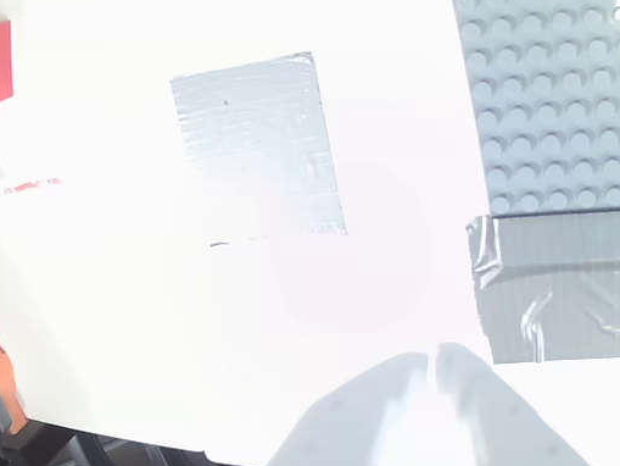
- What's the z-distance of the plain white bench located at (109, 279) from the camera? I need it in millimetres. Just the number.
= 256
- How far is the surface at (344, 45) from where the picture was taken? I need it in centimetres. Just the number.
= 18.1
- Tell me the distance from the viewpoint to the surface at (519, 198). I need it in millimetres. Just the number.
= 178
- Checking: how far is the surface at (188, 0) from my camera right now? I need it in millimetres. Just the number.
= 194
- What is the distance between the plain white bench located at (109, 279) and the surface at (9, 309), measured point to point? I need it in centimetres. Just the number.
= 8.5
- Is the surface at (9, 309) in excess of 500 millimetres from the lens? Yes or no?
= No.
